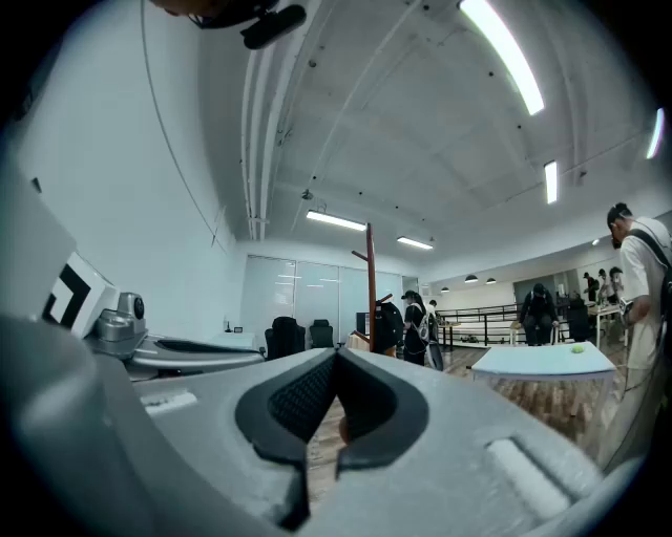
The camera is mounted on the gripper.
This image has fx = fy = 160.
| proximity winner the surface at (461,318) vs the surface at (456,352) | surface at (456,352) |
| proximity winner the surface at (255,336) vs the surface at (287,330) | surface at (287,330) |
| proximity winner the surface at (405,206) vs the surface at (308,172) | surface at (308,172) |
| camera range to the surface at (470,234) (m) | 3.92 |
| the surface at (461,318)–the surface at (287,330) distance (m) | 4.83 |
